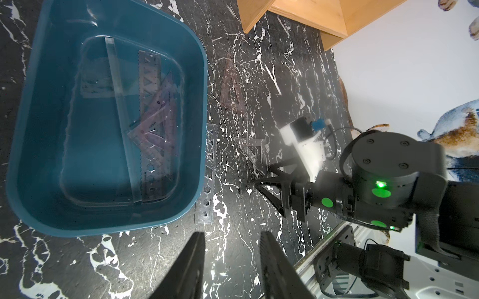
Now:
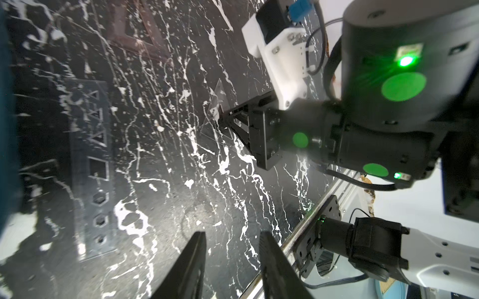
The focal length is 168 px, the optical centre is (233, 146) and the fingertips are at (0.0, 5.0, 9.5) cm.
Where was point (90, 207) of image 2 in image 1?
[203, 194]
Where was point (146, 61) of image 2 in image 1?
[235, 114]
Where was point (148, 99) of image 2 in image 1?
[234, 135]
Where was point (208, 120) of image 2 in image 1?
[263, 152]
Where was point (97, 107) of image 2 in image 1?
[212, 138]
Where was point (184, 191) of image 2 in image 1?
[246, 196]
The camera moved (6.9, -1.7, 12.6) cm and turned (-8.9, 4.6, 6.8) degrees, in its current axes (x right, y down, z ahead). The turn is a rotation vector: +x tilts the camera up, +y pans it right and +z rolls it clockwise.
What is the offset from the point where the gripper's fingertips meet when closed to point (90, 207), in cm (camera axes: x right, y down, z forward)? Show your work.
In image 1: (203, 194)
Lens distortion: small
Corrected for the turn = (203, 194) rotated by (8.9, -4.6, -6.8) degrees = (194, 171)
Parallax in x = 194 - 90 = 104 px
Pixels from centre = 194 - 233 = -39 px
Depth = (focal length · move right - pixels from centre · move ahead) / parallax = (168 · 6.9 - (-39) · 12.6) / 104 = (1159.2 - (-491.4)) / 104 = 1650.6 / 104 = 15.9 cm
Right of the camera ≈ -13.6 cm
Down from the camera ≈ 5.5 cm
From the fingertips = (right, down, depth) - fingertips = (-13.6, 5.5, 15.9) - (0.0, 5.0, 9.5) = (-13.6, 0.5, 6.4) cm
Is that point where the fingertips would close? no
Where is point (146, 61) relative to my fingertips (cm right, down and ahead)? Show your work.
In image 1: (235, 114)
Lens distortion: small
Corrected for the turn = (235, 114) rotated by (8.9, -4.6, -6.8) degrees = (216, 87)
Parallax in x = 216 - 146 = 70 px
Pixels from centre = 216 - 233 = -17 px
Depth = (focal length · move right - pixels from centre · move ahead) / parallax = (168 · 6.9 - (-17) · 12.6) / 70 = (1159.2 - (-214.2)) / 70 = 1373.4 / 70 = 19.6 cm
Right of the camera ≈ -10.2 cm
Down from the camera ≈ -9.3 cm
From the fingertips = (right, down, depth) - fingertips = (-10.2, -9.3, 19.6) - (0.0, 5.0, 9.5) = (-10.2, -14.3, 10.1) cm
Is that point where the fingertips would close? no
